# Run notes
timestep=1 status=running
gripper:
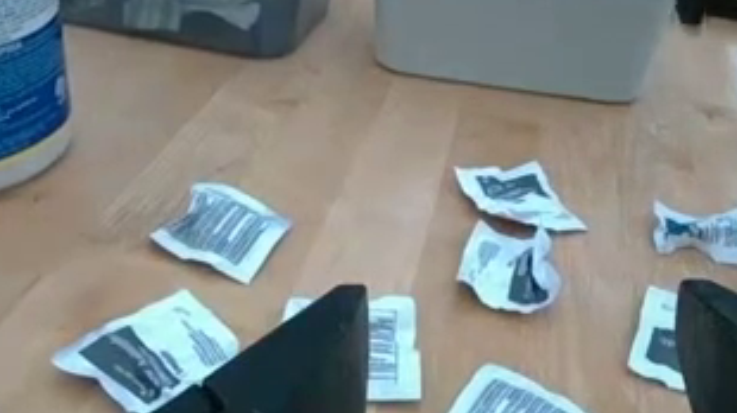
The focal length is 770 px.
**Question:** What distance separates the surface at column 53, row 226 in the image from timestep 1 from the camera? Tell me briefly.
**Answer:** Roughly 342 mm.

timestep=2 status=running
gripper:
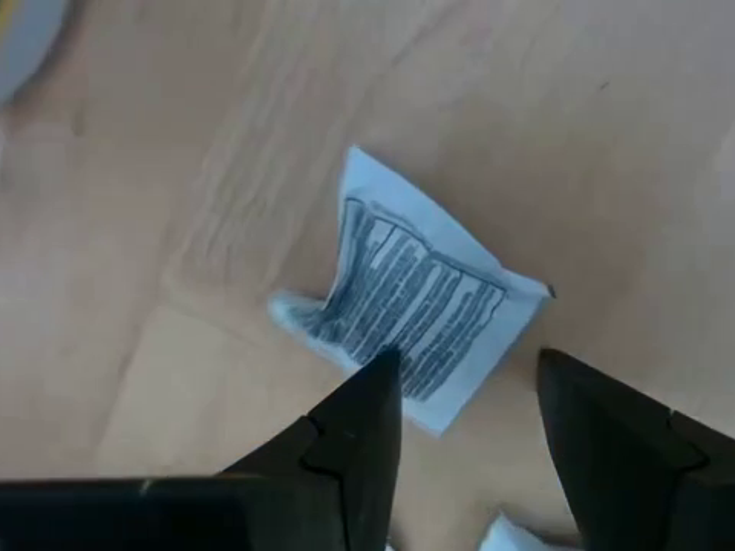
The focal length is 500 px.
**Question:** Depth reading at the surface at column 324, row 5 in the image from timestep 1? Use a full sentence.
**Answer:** The surface at column 324, row 5 in the image from timestep 1 sits about 557 mm away.

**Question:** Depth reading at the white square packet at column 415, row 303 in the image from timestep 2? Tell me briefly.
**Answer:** Close to 102 mm.

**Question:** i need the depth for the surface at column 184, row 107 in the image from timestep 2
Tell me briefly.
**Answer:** The depth is 111 mm.

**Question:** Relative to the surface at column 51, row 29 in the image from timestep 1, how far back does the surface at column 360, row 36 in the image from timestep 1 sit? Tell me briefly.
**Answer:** The gap is 194 mm.

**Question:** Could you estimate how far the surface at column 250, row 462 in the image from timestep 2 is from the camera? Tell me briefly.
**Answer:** Looks like 63 mm.

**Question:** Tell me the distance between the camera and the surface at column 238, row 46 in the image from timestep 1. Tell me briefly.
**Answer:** Around 498 mm.

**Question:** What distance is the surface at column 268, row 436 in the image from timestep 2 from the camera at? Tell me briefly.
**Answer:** Close to 125 mm.

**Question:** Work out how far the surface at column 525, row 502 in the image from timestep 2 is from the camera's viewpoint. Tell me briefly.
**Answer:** Around 111 mm.

